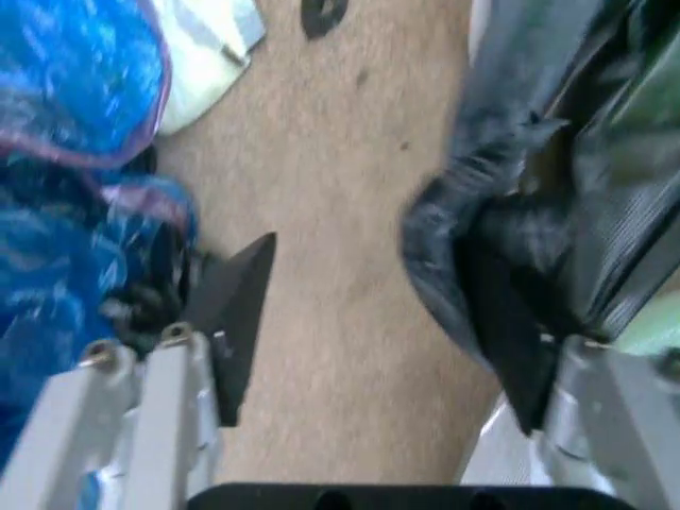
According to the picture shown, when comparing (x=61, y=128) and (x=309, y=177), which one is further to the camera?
(x=309, y=177)

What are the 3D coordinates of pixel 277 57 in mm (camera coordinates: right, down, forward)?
(-75, -187, 432)

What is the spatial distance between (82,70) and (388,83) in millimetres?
309

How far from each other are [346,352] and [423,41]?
0.281 m

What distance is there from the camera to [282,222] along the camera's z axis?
16.24 inches

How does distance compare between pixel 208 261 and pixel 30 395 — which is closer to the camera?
pixel 30 395

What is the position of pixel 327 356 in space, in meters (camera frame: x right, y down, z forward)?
(-0.011, 0.083, 0.386)

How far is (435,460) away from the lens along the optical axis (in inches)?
14.04

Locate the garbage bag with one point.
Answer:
(530, 202)

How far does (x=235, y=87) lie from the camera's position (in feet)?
1.444

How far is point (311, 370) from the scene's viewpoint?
389 millimetres

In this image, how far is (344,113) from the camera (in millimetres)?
410

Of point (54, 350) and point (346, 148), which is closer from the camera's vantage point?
point (54, 350)

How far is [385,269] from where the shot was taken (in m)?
0.384

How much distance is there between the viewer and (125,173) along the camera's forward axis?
37.8 cm

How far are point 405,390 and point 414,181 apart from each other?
0.172 metres

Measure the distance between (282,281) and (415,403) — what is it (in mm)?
181

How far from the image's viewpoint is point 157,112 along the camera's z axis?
359mm
